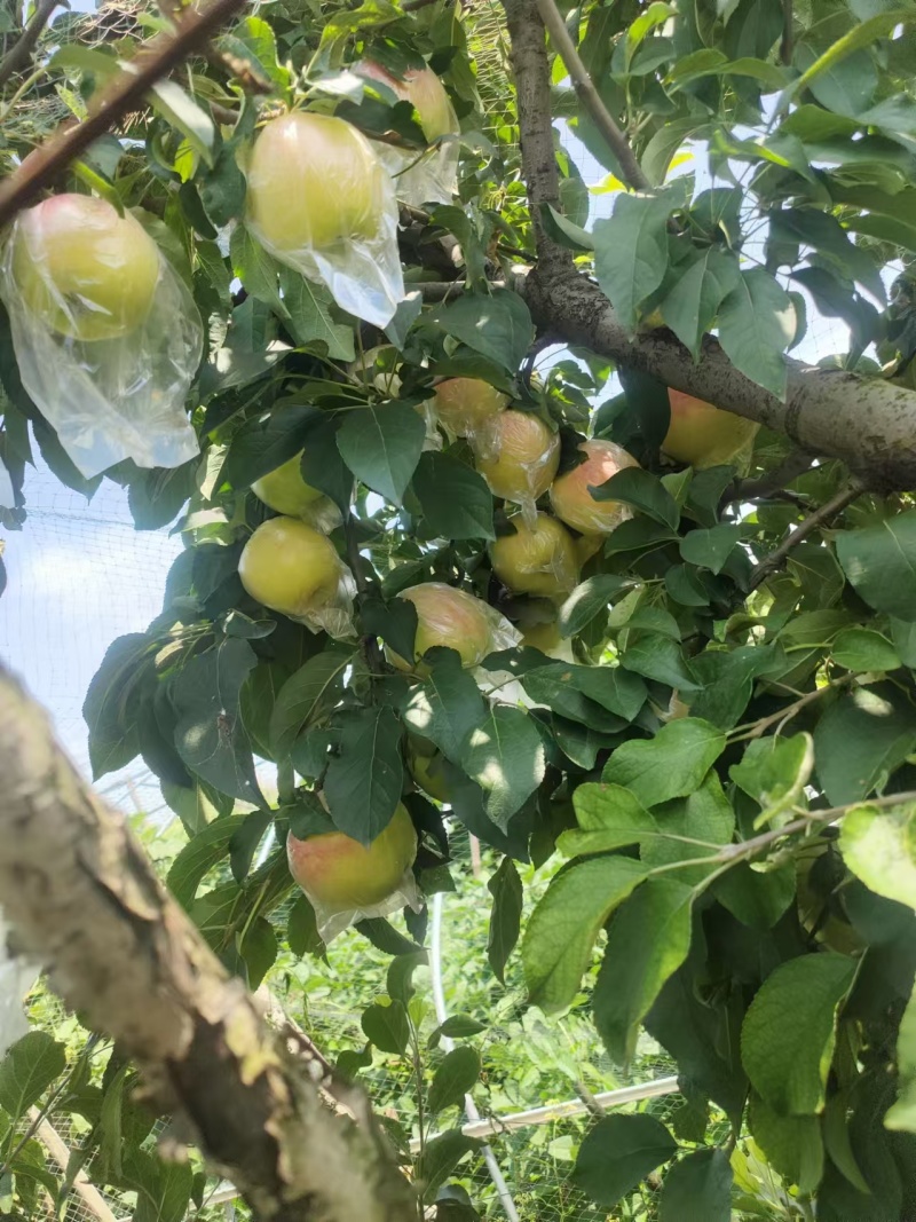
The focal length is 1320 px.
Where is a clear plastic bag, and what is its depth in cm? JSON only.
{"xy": [329, 212], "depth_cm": 73.1}
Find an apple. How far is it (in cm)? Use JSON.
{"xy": [85, 267], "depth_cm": 71.1}
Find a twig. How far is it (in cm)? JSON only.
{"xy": [805, 530], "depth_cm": 83.5}
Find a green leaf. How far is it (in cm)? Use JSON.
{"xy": [640, 960], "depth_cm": 57.4}
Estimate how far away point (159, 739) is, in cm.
93.2
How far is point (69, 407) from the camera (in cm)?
76.6
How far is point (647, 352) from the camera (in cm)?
87.5
